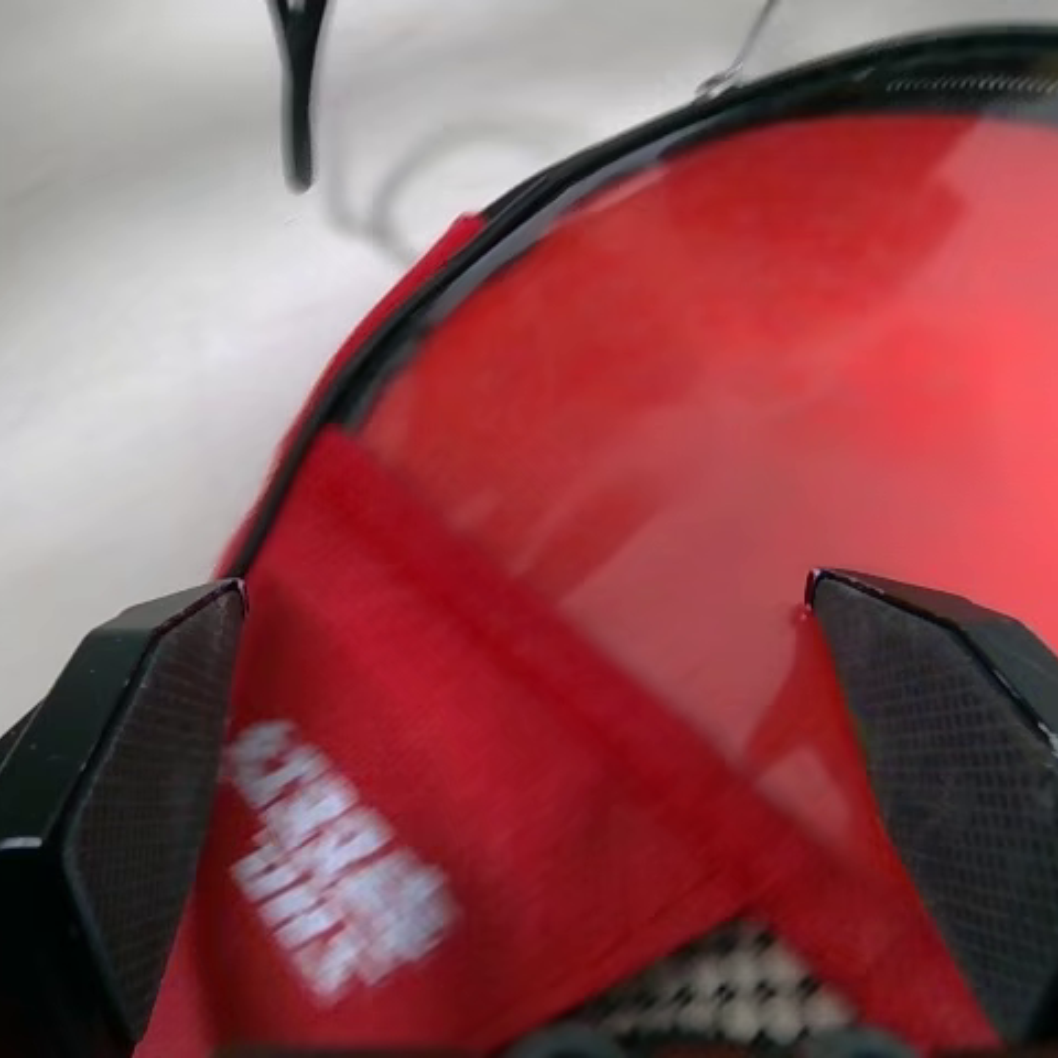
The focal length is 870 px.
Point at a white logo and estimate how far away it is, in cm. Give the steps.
Pixel: (351, 904)
Edges: (239, 737), (399, 964)
Span in the image = √((399 − 239)² + (964 − 737)²) = 278 px
True span ≈ 3.2 cm
Distance from the camera = focal length × true span / span in the image = 870 × 3.2 / 278 = 10.0 cm
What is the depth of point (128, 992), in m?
0.067
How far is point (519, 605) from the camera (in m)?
0.109
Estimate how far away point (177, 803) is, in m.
0.078
